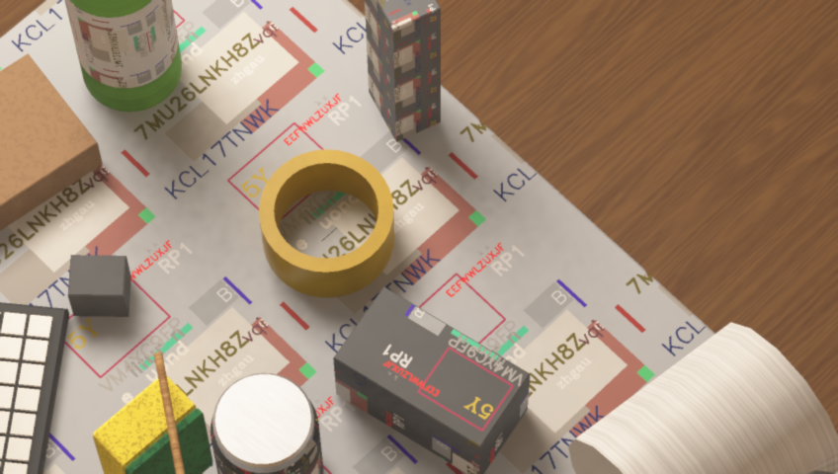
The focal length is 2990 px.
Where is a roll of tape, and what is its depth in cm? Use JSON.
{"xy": [322, 178], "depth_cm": 220.8}
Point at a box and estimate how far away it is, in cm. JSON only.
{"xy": [404, 63], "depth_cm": 213.4}
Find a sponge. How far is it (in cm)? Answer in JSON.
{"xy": [148, 435], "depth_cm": 175.4}
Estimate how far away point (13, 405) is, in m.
2.15
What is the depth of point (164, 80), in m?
2.23
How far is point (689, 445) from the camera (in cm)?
167.6
